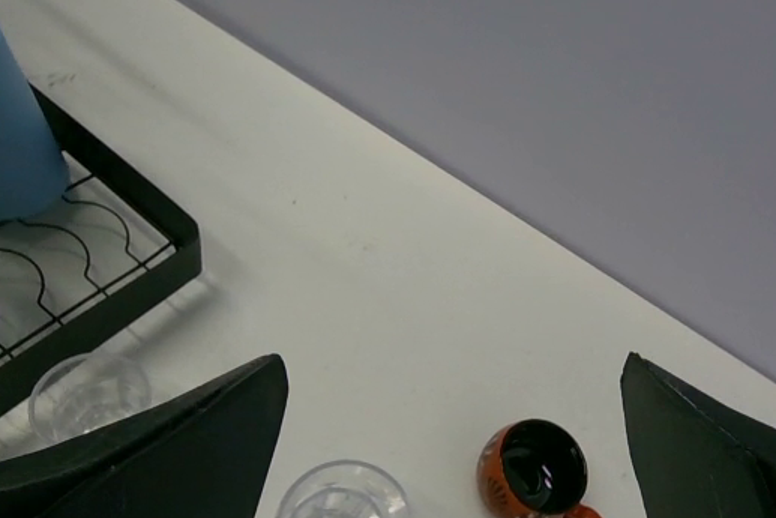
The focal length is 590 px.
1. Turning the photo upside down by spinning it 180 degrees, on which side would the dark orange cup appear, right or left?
left
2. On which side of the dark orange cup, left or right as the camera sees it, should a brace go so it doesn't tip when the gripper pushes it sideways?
right
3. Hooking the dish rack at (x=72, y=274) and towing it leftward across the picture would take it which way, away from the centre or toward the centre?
away from the centre
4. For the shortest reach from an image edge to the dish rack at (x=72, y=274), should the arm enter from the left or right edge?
left
